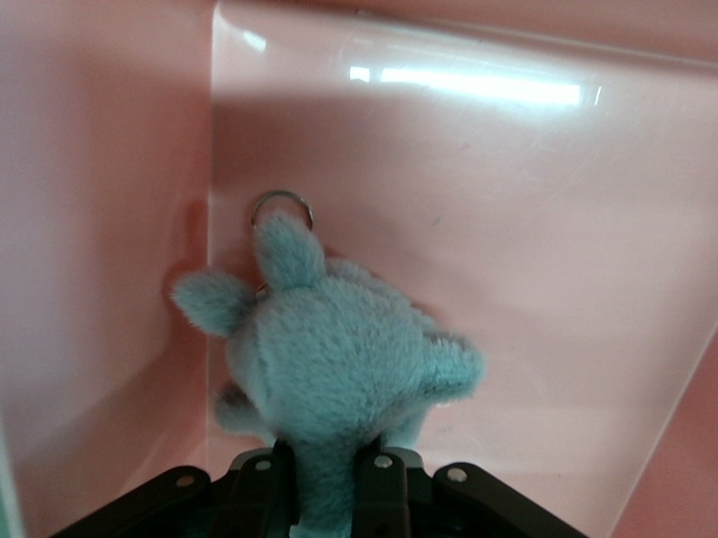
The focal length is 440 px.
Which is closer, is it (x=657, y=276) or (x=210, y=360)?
(x=657, y=276)

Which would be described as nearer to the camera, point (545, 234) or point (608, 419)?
point (545, 234)

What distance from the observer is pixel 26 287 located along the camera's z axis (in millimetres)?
92

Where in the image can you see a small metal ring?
[281,205]

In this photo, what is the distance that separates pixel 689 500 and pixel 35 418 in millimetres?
245

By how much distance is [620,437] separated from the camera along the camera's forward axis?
8.06 inches

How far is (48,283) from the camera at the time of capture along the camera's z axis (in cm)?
9.8

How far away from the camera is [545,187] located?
161mm

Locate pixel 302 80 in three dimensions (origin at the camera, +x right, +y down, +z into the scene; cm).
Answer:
(-2.0, -6.6, 14.9)

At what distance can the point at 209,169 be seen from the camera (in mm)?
162

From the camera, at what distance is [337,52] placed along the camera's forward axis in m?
0.15

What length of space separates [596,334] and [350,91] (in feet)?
0.46

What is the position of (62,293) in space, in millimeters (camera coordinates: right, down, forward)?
(-71, 5, 102)

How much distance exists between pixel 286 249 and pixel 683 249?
0.503 ft

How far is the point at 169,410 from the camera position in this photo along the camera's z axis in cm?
16.9

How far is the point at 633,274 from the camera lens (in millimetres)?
173

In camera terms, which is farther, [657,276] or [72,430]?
[657,276]

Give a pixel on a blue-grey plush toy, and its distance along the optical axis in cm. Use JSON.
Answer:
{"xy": [337, 359], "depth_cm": 12.5}

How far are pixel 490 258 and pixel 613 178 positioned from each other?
0.05 metres
